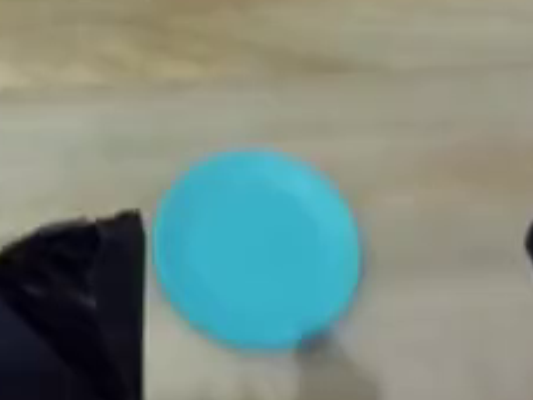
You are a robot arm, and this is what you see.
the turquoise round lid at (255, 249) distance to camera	18.7 inches
